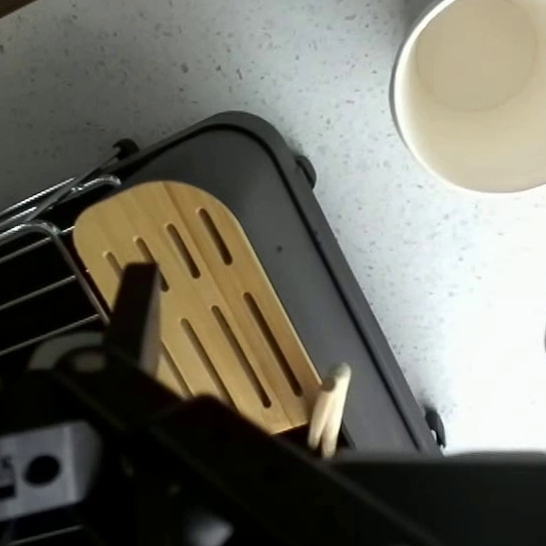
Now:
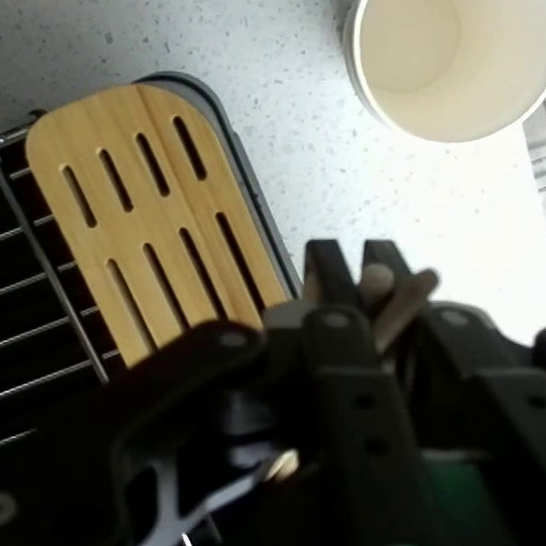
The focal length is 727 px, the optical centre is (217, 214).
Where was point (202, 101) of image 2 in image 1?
[256, 151]
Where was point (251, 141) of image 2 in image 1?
[324, 160]
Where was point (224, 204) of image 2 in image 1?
[250, 286]
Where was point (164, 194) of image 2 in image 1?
[196, 277]
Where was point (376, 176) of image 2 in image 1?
[454, 191]
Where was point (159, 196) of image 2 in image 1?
[191, 279]
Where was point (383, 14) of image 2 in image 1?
[454, 29]
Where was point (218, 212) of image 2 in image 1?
[245, 292]
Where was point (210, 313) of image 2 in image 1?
[242, 376]
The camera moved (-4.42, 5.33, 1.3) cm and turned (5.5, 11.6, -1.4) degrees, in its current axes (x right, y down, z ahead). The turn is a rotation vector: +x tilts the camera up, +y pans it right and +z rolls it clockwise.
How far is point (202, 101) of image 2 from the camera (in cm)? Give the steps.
Match in image 1: (256, 151)
Lens distortion: small
Without the rotation = (256, 151) rotated by (-5.5, -11.6, 1.4) degrees = (109, 220)
Shift in y = 220 − 101 = 119 px
Pixels from centre = 220 − 214 = 6 px
Depth = (focal length × move down − pixels from centre × move ahead) / shift = (727 × 5.33 − 6 × 1.3) / 119 = (3874.91 − 7.8) / 119 = 3867.11 / 119 = 32.5 cm
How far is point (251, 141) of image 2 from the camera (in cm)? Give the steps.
Match in image 1: (324, 160)
Lens distortion: small
Without the rotation = (324, 160) rotated by (-5.5, -11.6, 1.4) degrees = (176, 231)
Shift in y = 231 − 141 = 90 px
Pixels from centre = 231 − 214 = 17 px
Depth = (focal length × move down − pixels from centre × move ahead) / shift = (727 × 5.33 − 17 × 1.3) / 90 = (3874.91 − 22.1) / 90 = 3852.81 / 90 = 42.8 cm
